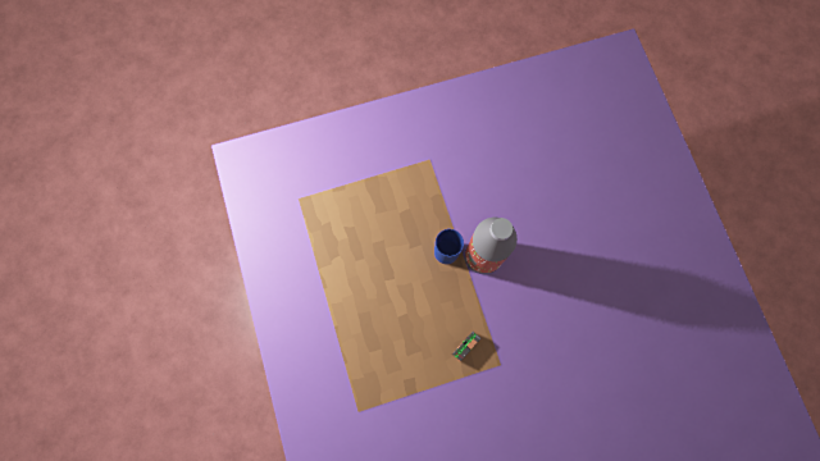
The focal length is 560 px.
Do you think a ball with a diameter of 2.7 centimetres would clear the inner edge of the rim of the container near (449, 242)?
yes
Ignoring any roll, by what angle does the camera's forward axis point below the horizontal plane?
76 degrees
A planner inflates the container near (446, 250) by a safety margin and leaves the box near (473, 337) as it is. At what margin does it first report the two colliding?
12.1 centimetres
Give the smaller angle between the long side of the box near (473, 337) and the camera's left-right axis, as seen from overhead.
47 degrees
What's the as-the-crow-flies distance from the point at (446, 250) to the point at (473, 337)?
15.5 centimetres
